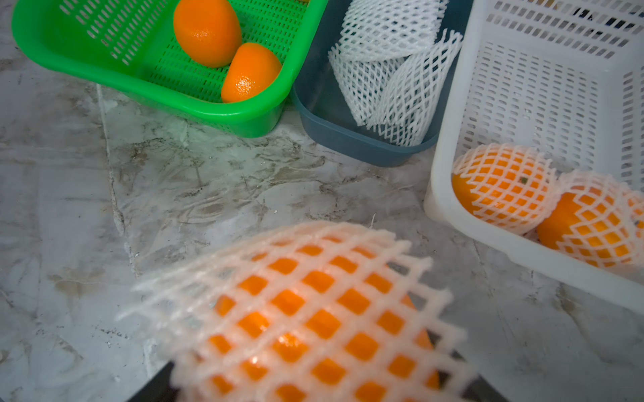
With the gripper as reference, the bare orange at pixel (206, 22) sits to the left.
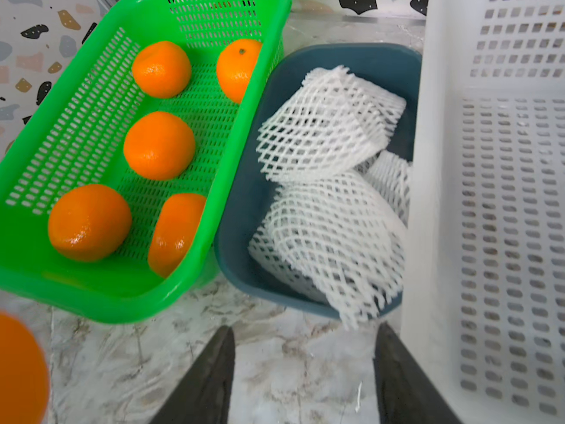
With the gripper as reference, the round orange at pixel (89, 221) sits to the left.
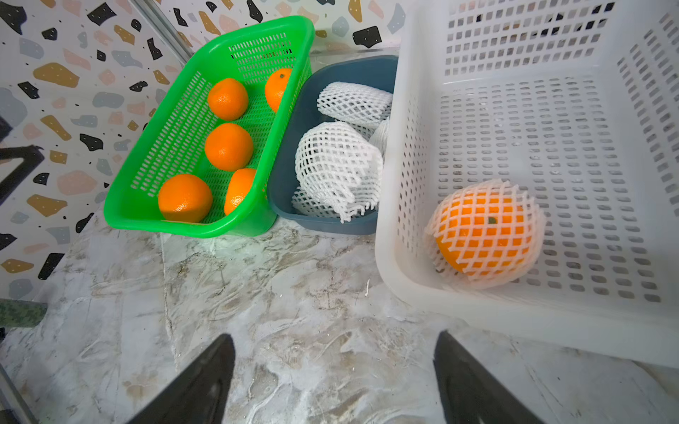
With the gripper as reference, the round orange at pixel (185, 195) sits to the left.
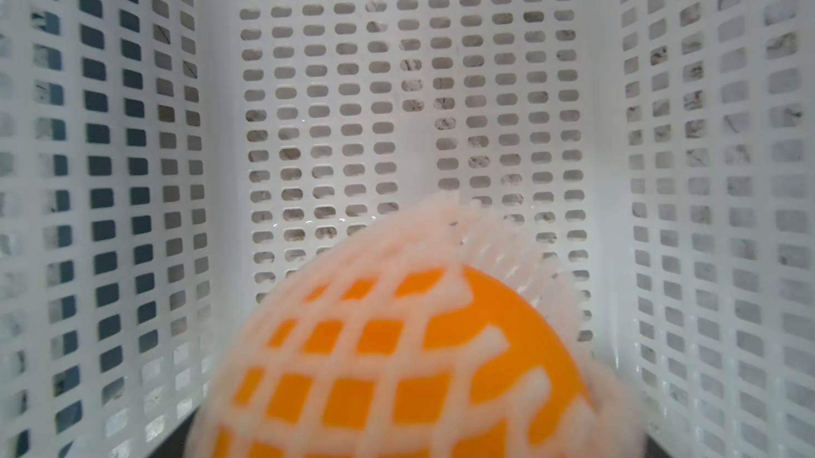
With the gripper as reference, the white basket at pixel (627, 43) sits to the right.
